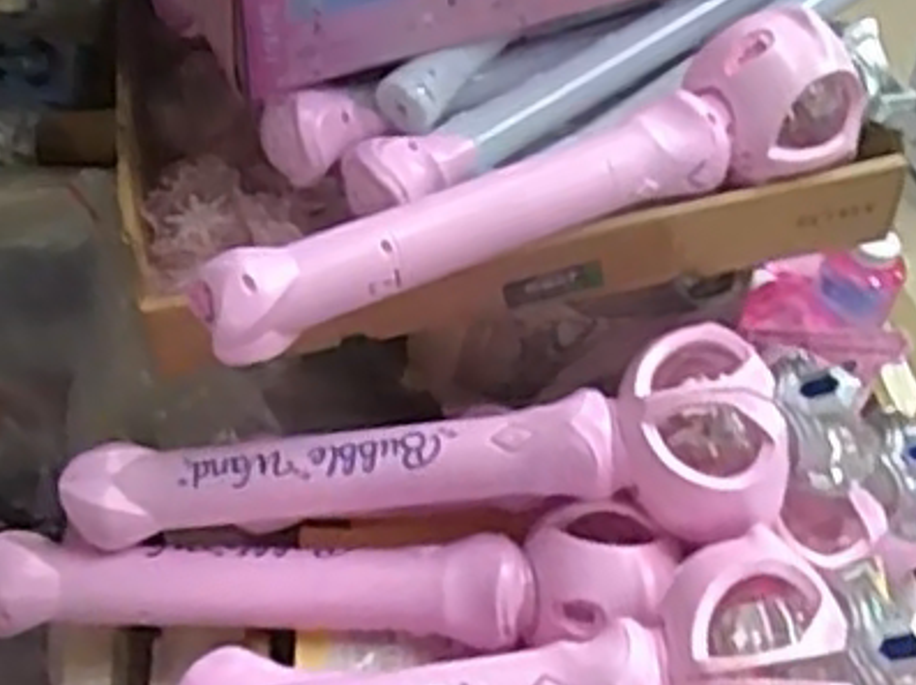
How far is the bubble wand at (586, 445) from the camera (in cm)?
61.4
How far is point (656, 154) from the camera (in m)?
0.567
